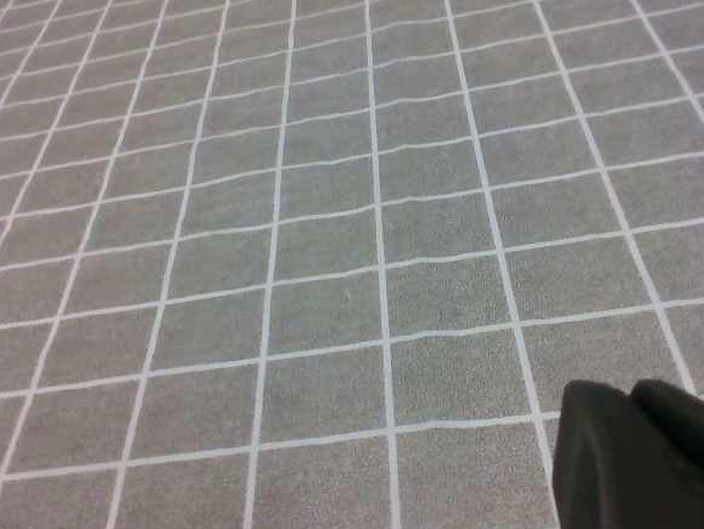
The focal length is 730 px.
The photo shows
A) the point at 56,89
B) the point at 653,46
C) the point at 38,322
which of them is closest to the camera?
the point at 38,322

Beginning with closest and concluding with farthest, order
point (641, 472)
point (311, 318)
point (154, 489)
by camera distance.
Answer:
point (641, 472)
point (154, 489)
point (311, 318)

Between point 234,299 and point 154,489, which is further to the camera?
point 234,299

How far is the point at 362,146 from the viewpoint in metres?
0.369

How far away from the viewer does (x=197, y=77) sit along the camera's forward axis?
457 mm

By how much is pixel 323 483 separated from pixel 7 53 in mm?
451

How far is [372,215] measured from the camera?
33.2 cm

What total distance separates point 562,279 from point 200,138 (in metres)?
0.220

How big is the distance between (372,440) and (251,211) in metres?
0.144

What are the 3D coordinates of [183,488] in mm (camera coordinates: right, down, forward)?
(-59, 78, 254)

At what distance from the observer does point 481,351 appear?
0.874 feet

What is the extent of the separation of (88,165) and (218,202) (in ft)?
0.329

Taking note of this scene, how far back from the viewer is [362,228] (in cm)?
32.7

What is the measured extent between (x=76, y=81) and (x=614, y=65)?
1.096 feet

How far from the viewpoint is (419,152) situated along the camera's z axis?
35.5cm

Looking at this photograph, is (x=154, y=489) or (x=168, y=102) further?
(x=168, y=102)

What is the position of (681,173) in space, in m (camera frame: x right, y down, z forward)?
(0.134, -0.037, 0.307)

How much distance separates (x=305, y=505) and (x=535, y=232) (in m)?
0.143

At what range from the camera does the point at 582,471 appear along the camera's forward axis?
0.081 m

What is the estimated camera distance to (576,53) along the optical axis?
382 mm

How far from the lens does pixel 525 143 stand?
0.343m

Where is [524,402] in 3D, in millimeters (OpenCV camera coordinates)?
(58, 47, 248)

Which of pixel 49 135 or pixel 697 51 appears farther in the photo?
pixel 49 135
